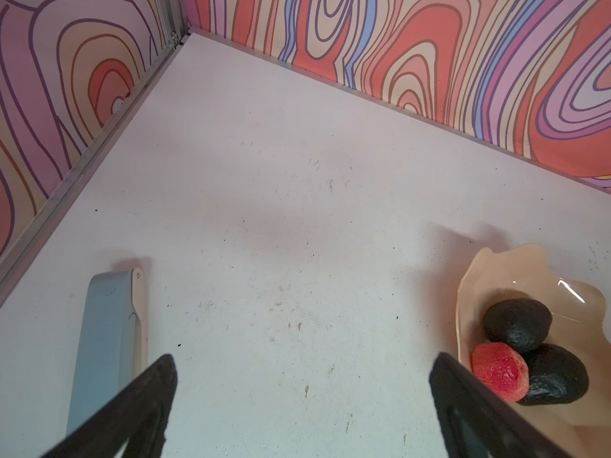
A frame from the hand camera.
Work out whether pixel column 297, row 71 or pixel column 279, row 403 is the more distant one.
pixel column 297, row 71
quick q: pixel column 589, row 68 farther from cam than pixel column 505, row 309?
yes
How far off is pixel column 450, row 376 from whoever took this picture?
approx. 3.3 in
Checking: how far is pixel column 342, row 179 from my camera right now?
approx. 16.3 in
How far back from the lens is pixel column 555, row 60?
approx. 16.7 in
